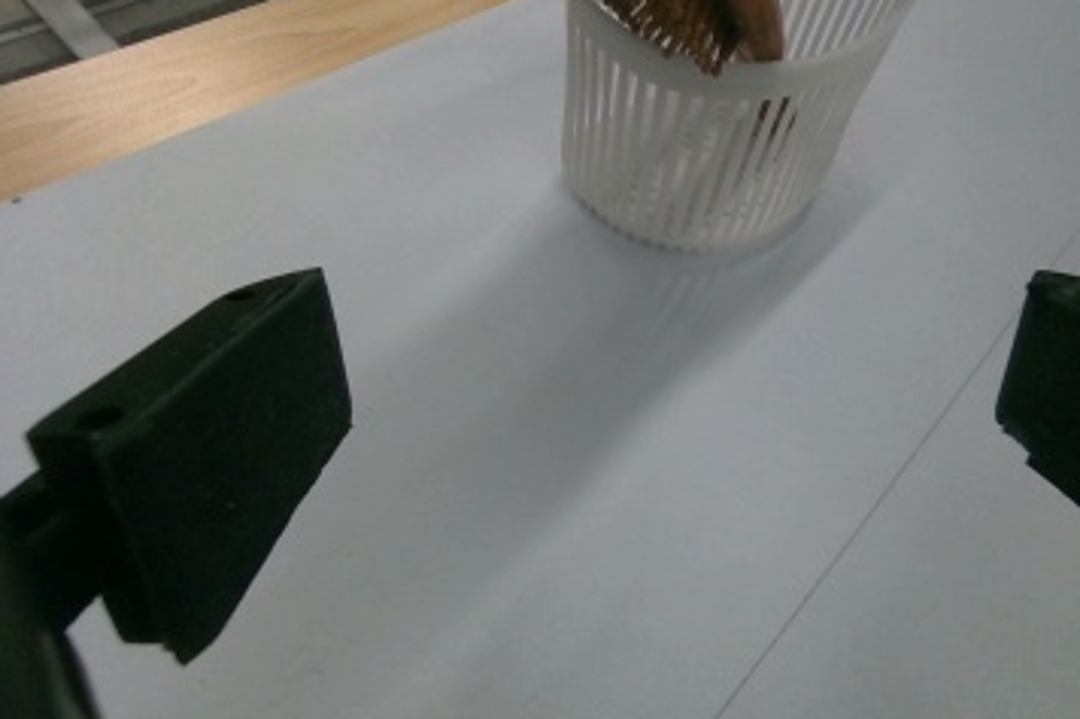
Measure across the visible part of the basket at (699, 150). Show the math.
Physical size ≈ 10.6 cm
Edges: (565, 121), (847, 121)
Size in the image = 847 - 565 = 282 px
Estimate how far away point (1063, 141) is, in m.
0.359
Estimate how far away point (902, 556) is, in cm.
21.5
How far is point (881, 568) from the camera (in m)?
0.212
